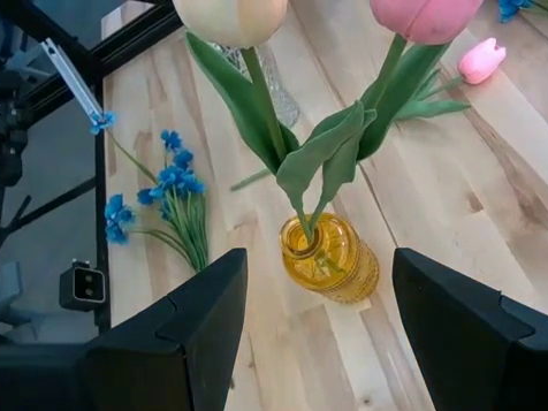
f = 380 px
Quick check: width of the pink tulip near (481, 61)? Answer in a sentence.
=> The width across the pink tulip near (481, 61) works out to 3.1cm.
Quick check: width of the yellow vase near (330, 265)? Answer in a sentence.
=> The width across the yellow vase near (330, 265) works out to 5.9cm.
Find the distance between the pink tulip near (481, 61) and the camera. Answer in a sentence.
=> The range from the camera to the pink tulip near (481, 61) is 37.1cm.
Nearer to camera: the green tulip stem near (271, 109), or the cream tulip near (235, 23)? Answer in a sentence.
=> Between the green tulip stem near (271, 109) and the cream tulip near (235, 23), the lens is nearest to the cream tulip.
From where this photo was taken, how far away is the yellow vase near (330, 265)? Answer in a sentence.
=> In this image, the depth of the yellow vase near (330, 265) is roughly 28.4cm.
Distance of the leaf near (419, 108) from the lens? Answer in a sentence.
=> The z-distance from the camera to the leaf near (419, 108) is 40.1cm.
